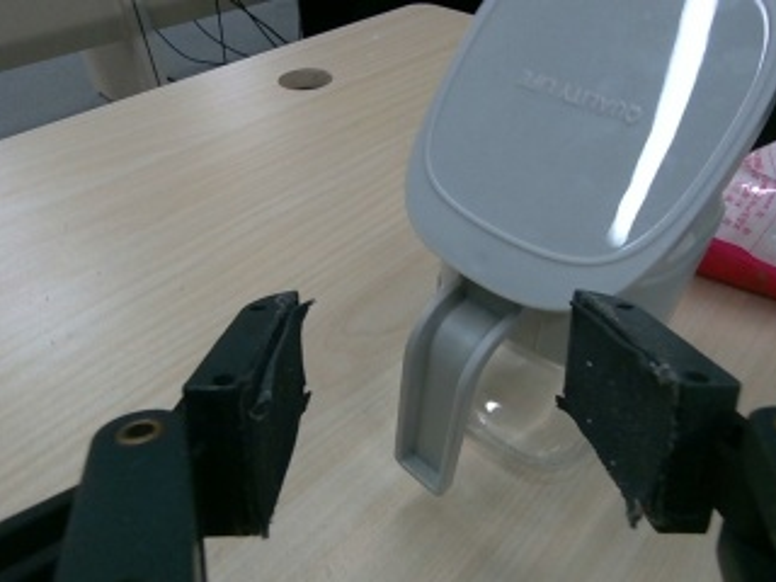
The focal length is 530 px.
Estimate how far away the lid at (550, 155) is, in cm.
13.0
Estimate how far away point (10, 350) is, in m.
0.249
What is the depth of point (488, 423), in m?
0.222
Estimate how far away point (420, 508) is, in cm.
19.6
